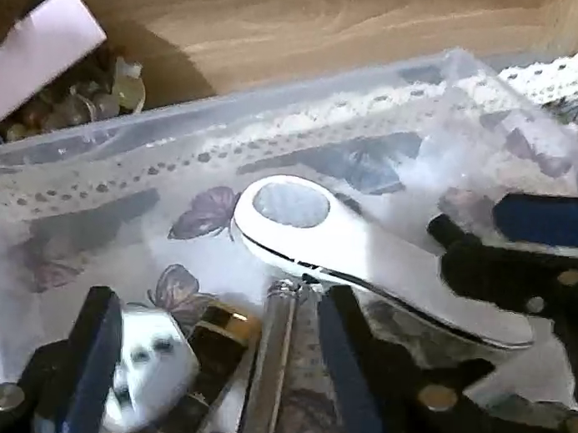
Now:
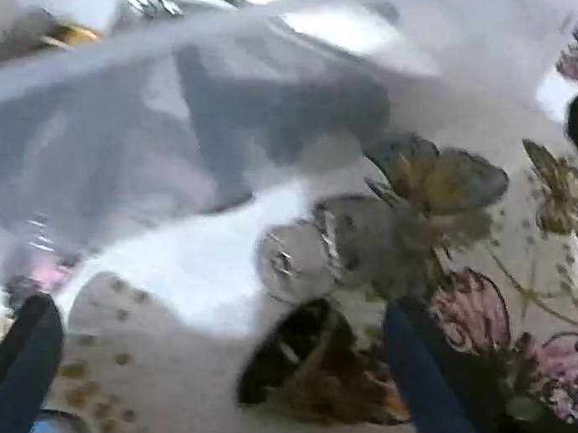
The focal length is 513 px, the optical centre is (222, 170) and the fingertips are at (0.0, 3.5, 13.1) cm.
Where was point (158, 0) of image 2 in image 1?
[306, 284]
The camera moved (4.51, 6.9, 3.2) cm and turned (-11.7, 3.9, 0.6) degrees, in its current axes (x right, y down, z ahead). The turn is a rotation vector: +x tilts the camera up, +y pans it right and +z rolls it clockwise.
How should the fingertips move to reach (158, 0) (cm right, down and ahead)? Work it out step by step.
Same point in image 1: (306, 284)
Lens distortion: small
Without the rotation = (306, 284) rotated by (11.7, -3.9, -0.6) degrees = (269, 176)
Shift in y = 176 - 0 = 176 px
Pixels from centre = 176 - 170 = 6 px
Depth = (focal length * move down - pixels from centre * move ahead) / shift = (513 * 6.9 - 6 * 3.2) / 176 = (3539.7 - 19.2) / 176 = 3520.5 / 176 = 20.0 cm
Right of the camera ~ -2.6 cm
Down from the camera ~ -6.9 cm
Offset = (right, down, depth) - fingertips = (-2.6, -6.9, 20.0) - (0.0, 3.5, 13.1) = (-2.6, -10.4, 6.9) cm
Would closing now pinch that exact spot? no
